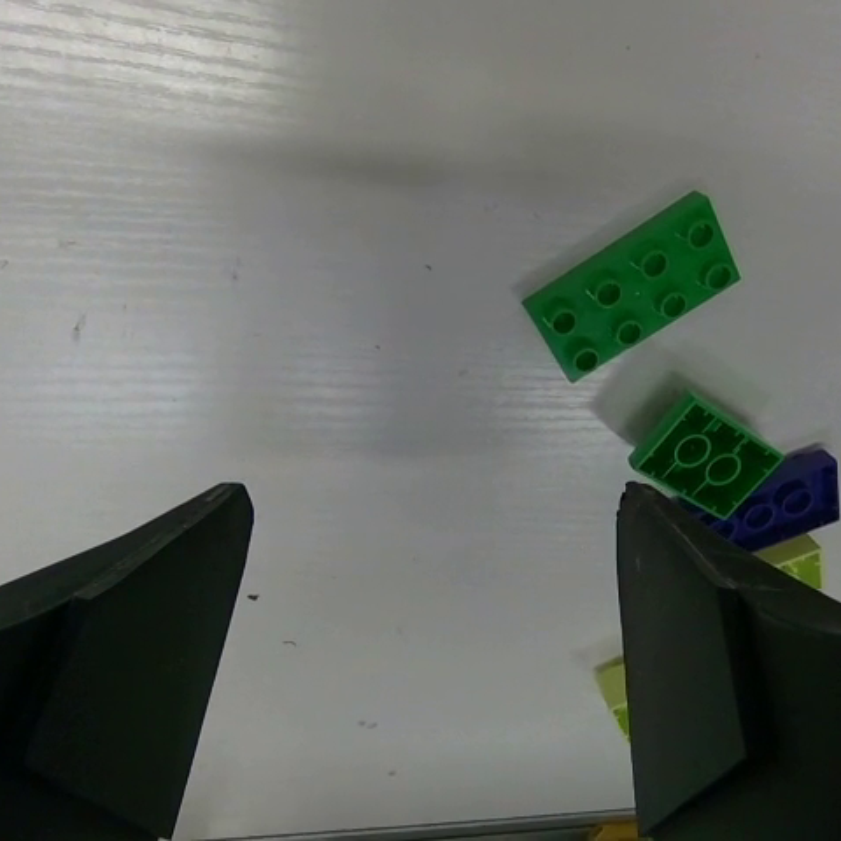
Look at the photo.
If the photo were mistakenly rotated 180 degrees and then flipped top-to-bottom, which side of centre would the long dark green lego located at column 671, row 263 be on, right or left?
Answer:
Left.
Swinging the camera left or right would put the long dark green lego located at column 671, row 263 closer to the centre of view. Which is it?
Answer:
Right.
